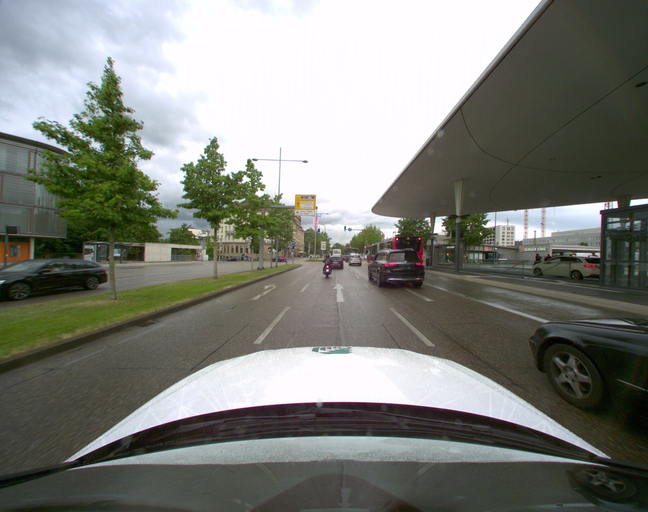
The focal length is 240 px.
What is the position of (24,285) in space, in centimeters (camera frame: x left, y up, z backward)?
(1123, -114, -894)

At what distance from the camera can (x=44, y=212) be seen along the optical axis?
2817 centimetres

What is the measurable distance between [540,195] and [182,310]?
28768mm

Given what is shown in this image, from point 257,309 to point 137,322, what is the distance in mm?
2719

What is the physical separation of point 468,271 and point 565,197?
1276 centimetres

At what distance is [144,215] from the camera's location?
7.93 metres

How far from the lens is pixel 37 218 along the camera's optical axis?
1091 inches

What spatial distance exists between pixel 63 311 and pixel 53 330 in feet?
6.95

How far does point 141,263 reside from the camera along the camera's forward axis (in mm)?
36795

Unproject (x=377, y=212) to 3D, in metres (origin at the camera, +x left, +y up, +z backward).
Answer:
(-7.08, 6.05, -34.97)

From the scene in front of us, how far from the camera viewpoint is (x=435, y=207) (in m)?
28.8

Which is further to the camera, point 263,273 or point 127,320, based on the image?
point 263,273

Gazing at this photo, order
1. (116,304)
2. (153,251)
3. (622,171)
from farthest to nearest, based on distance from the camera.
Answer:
(153,251)
(622,171)
(116,304)

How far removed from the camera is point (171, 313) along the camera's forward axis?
6.49m

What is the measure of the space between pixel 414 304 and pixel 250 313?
484cm

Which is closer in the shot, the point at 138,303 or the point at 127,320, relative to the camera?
the point at 127,320

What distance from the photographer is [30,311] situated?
252 inches

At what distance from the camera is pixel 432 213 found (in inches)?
1256

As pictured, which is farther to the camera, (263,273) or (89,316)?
(263,273)

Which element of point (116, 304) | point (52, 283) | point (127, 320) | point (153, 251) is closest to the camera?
point (127, 320)

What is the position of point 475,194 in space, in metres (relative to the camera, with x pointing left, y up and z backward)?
(-13.55, 5.50, -22.33)

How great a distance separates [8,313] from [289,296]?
7.43 m

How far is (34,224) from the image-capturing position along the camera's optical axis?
27.8m
